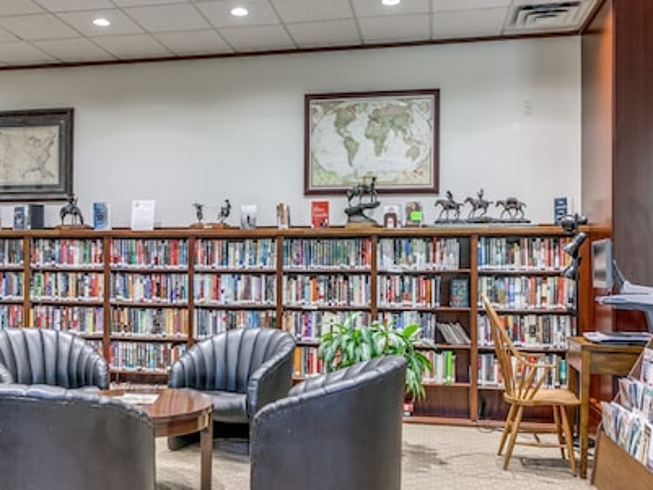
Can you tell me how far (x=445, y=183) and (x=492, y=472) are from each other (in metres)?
2.79

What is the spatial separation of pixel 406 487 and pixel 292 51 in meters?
4.20

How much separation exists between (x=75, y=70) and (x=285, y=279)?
122 inches

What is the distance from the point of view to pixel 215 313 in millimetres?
6464

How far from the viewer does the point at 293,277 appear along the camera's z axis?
21.0 feet

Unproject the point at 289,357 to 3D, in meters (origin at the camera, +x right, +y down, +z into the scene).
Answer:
(-0.26, 0.78, 4.93)

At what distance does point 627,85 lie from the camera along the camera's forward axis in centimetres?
541

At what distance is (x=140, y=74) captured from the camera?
7.02 meters

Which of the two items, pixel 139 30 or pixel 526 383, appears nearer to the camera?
pixel 526 383

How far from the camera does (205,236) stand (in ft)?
21.3

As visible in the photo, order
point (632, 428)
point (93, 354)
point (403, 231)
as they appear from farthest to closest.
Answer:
point (403, 231) > point (93, 354) > point (632, 428)

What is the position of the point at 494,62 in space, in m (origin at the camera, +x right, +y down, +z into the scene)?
(1.48, -1.62, 6.57)

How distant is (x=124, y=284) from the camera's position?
6595mm

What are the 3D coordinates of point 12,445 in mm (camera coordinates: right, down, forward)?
(-1129, 720, 2449)

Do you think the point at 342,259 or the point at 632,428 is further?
the point at 342,259

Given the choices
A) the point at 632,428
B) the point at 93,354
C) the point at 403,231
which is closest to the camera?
the point at 632,428

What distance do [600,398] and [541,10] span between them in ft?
10.1

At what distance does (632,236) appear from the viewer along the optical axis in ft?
17.6

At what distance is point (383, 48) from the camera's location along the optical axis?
6701 mm

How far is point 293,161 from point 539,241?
7.58 ft

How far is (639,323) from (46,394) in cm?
425

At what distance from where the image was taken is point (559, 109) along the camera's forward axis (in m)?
6.46

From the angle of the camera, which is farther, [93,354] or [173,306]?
[173,306]
